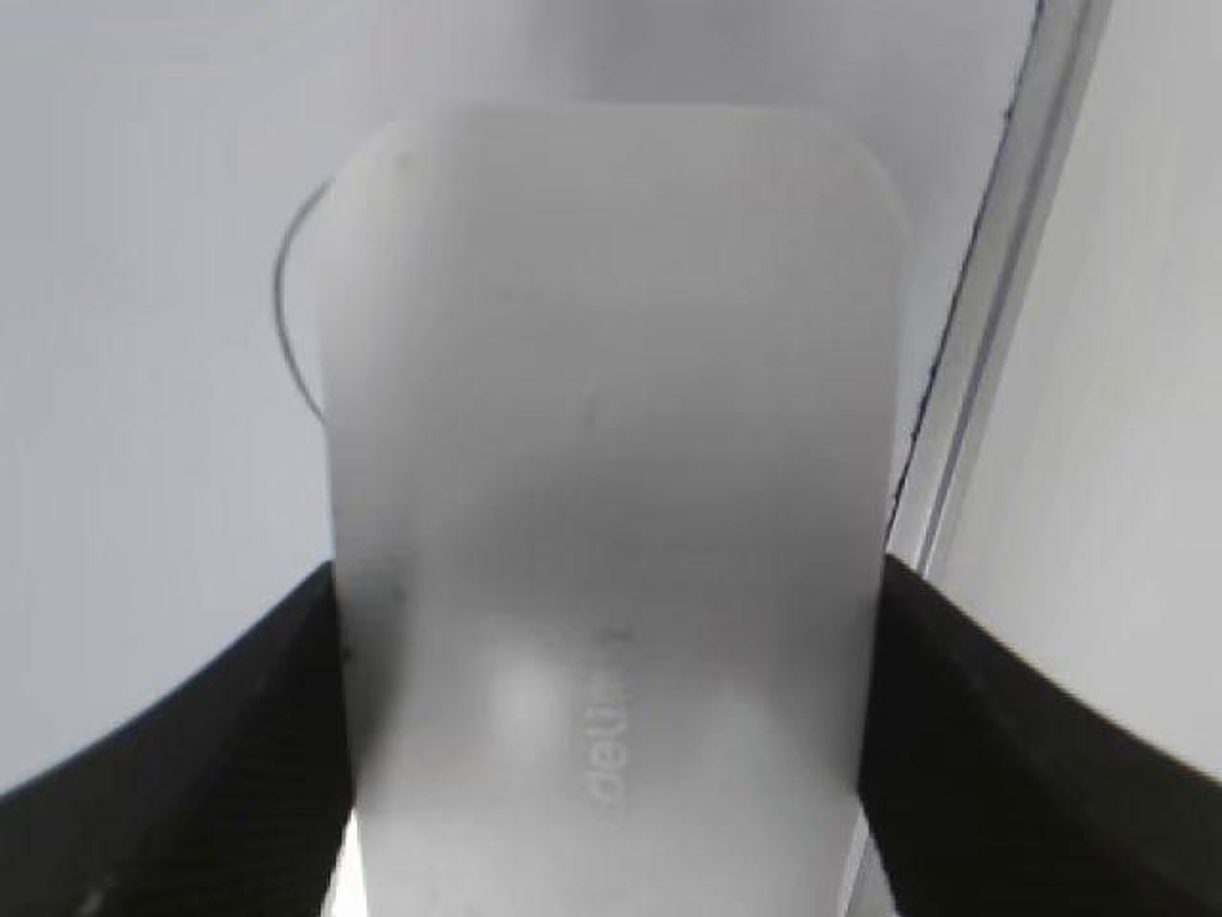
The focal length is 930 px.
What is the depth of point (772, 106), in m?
0.238
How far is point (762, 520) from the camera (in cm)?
10.3
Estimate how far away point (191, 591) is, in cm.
24.7
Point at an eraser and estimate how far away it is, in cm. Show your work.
Position in the image: (602, 497)
Edge pixels: (333, 511), (883, 511)
Size in pixels = 883 - 333 = 550 px
Actual size ≈ 6.0 cm
Distance from the camera = focal length · actual size / size in pixels = 930 · 6.0 / 550 = 10.1 cm
